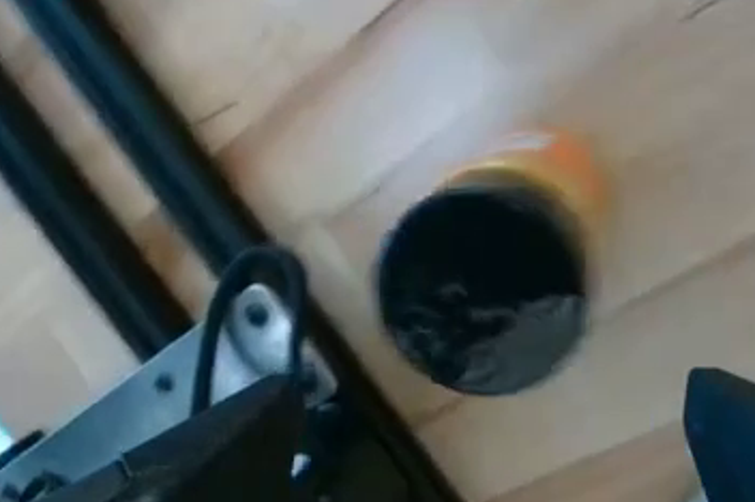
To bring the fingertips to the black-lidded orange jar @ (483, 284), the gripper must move 0.1 in to the right, 0.2 in up and 1.5 in forward.
